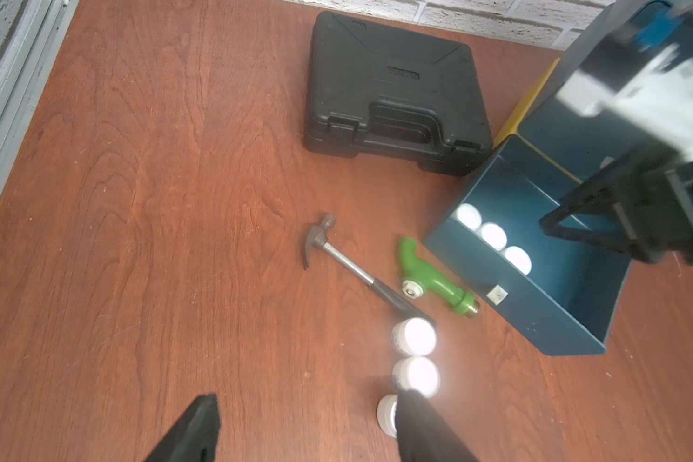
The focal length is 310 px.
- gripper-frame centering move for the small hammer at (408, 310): Right: 11 cm; down: 14 cm
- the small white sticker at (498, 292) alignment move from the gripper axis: Right: 21 cm; down: 13 cm
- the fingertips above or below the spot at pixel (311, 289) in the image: Below
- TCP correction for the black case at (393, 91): Right: 10 cm; up: 5 cm
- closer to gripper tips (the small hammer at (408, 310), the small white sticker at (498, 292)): The small hammer
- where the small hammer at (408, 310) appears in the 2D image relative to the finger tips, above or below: Above
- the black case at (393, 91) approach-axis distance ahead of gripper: 35 cm
